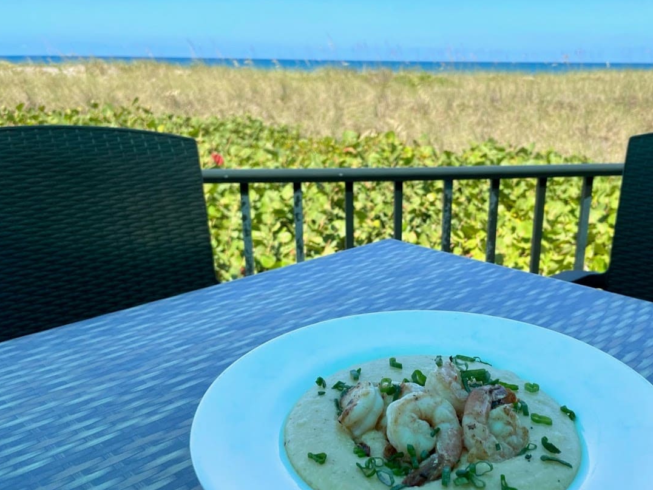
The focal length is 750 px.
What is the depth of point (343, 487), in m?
0.44
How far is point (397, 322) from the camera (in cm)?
57.9
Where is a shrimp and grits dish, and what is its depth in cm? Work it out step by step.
Position in the image: (433, 441)
Opposite edges: (284, 431), (579, 451)
Span in the image = sqrt((579 - 284)**2 + (451 - 431)**2) = 296 px
True span ~ 17.9 cm
Distance from the camera = focal length * true span / span in the image = 750 * 17.9 / 296 = 45.4 cm
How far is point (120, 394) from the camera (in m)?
0.53
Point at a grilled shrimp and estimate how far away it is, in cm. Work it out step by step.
Position in the image: (425, 433)
Opposite edges: (409, 393), (440, 475)
Span in the image = sqrt((440 - 409)**2 + (475 - 393)**2) = 88 px
True span ~ 5.2 cm
Distance from the camera = focal length * true span / span in the image = 750 * 5.2 / 88 = 44.3 cm
